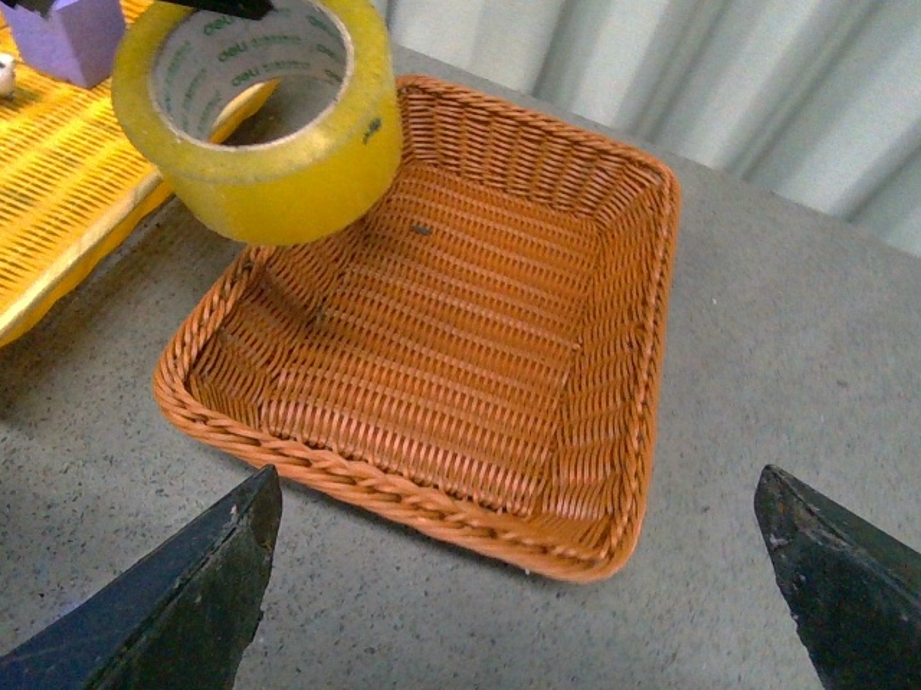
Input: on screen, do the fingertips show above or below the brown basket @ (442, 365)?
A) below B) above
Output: A) below
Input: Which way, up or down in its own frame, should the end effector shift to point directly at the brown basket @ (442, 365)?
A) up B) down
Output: B) down
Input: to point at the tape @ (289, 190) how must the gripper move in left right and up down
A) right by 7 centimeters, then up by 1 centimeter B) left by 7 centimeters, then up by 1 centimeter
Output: B) left by 7 centimeters, then up by 1 centimeter
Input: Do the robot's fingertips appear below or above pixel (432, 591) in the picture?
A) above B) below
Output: A) above
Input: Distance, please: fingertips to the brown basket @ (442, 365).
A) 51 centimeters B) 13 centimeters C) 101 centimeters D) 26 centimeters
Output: D) 26 centimeters
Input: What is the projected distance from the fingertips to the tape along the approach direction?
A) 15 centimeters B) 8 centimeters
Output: A) 15 centimeters
